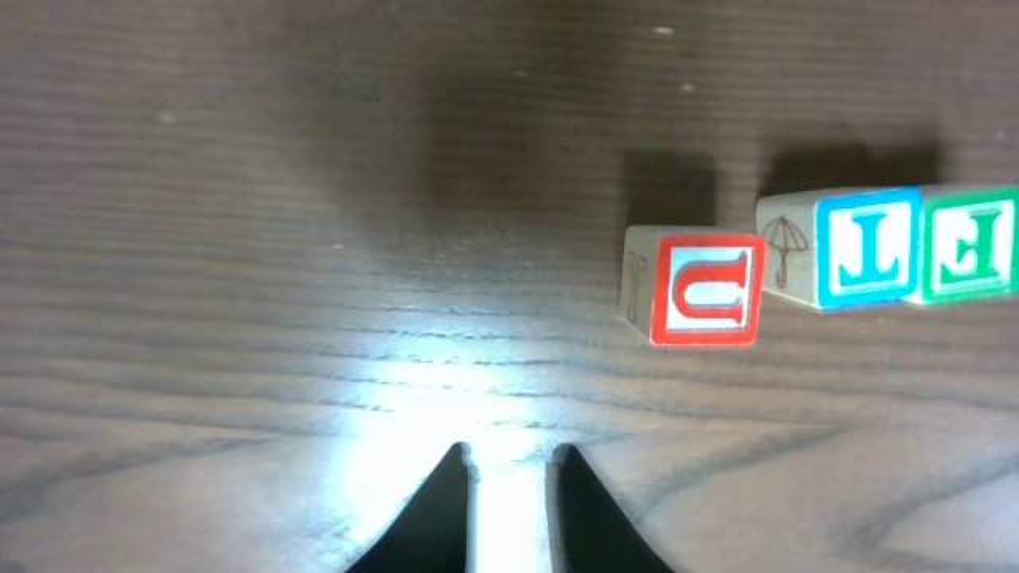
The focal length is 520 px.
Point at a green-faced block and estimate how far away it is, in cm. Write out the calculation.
Location: (972, 244)
Edge pixels: (967, 193), (967, 300)
Size in pixels = 300 - 193 = 107 px
True size: about 2.9 cm
Distance from the camera = focal length * true size / size in pixels = 520 * 2.9 / 107 = 14.1 cm
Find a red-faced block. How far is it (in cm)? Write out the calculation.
Location: (691, 265)
Edge pixels: (623, 285), (760, 289)
Size in pixels = sqrt((760 - 623)^2 + (289 - 285)^2) = 137 px
True size: about 3.8 cm
Distance from the camera = focal length * true size / size in pixels = 520 * 3.8 / 137 = 14.4 cm
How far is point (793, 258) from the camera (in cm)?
14.5
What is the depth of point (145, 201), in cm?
14.8
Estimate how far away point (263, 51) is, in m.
0.144
